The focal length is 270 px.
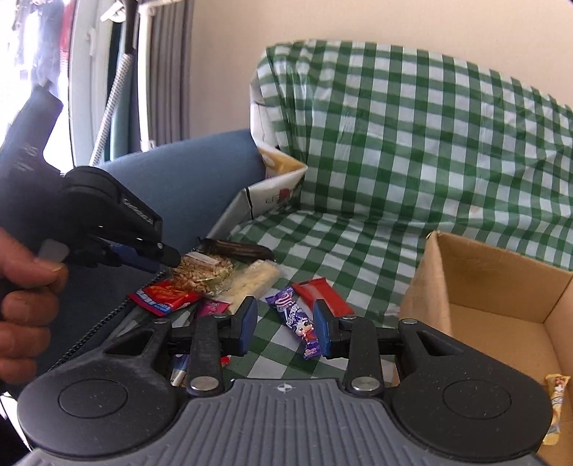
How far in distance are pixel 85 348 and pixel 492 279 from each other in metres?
0.520

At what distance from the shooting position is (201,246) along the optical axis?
0.401 meters

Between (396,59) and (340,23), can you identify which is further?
(340,23)

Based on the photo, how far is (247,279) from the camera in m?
0.365

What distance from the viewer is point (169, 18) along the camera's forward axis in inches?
25.72

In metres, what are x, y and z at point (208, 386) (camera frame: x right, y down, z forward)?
(-0.018, 0.035, 0.054)

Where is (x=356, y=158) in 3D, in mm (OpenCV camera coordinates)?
(141, -149, 523)

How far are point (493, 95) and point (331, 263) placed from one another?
0.529m

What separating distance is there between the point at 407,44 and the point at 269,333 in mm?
754

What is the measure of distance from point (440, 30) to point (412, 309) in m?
0.711

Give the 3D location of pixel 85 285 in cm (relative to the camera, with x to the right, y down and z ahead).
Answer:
(-21.0, 5.3, 22.4)

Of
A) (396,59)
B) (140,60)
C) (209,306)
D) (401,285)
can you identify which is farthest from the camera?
(140,60)

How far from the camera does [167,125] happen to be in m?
0.848

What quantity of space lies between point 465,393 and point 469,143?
0.586 meters

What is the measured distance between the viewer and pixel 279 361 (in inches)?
11.15

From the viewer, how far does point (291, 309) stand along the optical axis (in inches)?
13.06

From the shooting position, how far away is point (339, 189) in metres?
0.560

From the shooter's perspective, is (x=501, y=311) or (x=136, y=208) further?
(x=501, y=311)

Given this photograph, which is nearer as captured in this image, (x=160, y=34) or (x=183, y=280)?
(x=183, y=280)

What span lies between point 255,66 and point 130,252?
2.529ft

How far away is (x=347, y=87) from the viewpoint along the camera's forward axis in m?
0.518

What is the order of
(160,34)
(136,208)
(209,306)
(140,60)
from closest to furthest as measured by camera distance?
1. (136,208)
2. (209,306)
3. (140,60)
4. (160,34)

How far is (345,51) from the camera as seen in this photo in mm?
522
